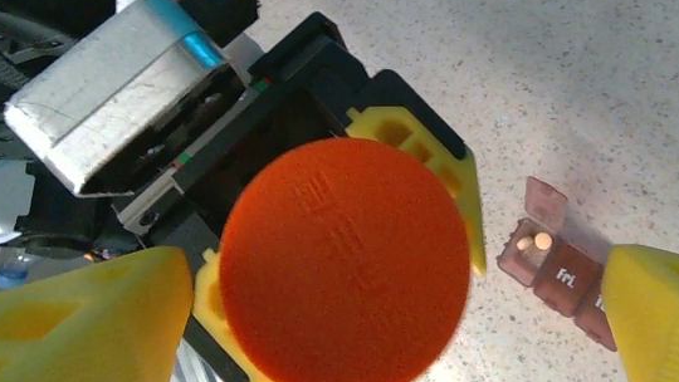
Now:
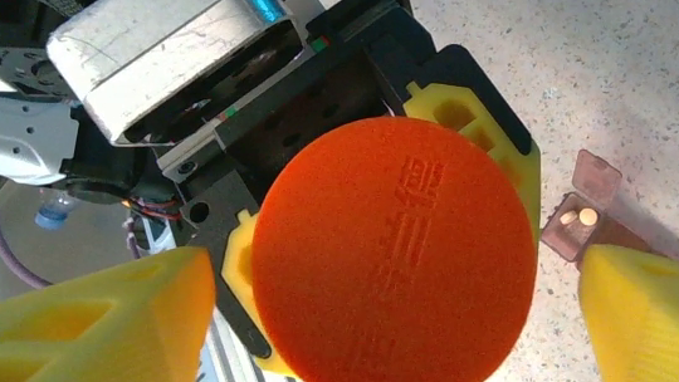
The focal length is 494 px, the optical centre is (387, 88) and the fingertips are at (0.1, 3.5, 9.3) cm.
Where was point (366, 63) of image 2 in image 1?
[308, 97]
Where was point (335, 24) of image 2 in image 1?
[275, 65]
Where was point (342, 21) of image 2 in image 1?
[282, 62]
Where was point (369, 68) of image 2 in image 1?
[311, 101]
